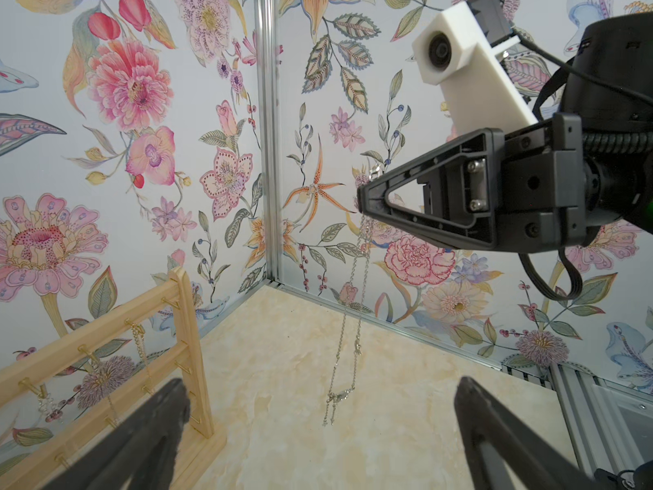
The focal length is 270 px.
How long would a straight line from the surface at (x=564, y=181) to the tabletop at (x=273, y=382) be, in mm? 532 millimeters.
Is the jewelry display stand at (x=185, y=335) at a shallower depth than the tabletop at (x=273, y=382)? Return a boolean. True
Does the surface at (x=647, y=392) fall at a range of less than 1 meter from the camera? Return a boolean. True
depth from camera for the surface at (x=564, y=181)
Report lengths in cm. 13.6 centimeters.
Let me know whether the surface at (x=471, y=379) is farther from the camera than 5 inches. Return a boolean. False
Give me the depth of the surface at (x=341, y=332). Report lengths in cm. 65.9 centimeters.
